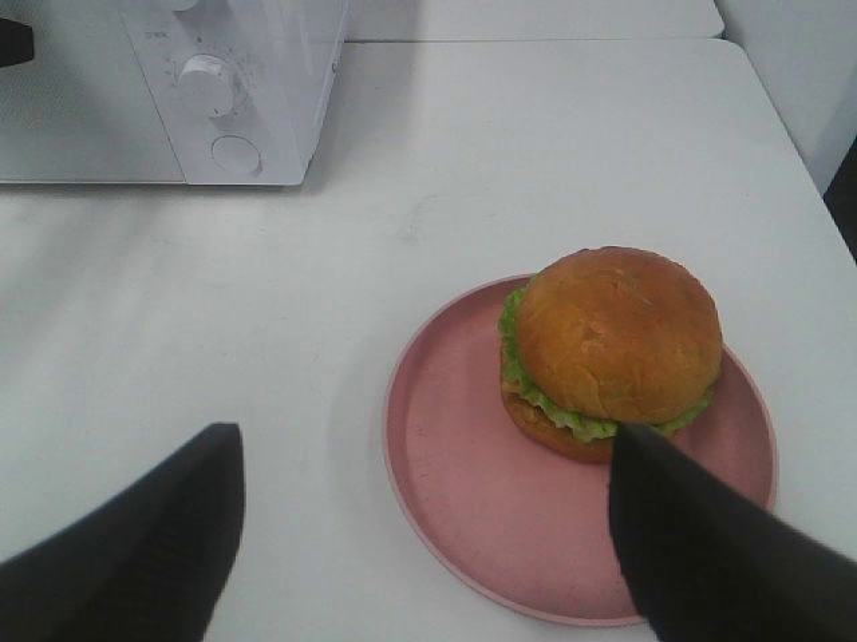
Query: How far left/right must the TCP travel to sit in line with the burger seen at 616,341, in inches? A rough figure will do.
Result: For the burger seen at 616,341: 4 in right.
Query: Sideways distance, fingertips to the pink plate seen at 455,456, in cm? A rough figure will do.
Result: 2 cm right.
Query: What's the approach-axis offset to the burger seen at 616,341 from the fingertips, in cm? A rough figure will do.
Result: About 17 cm along the axis.
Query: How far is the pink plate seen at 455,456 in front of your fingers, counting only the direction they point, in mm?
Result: I'd say 221 mm.
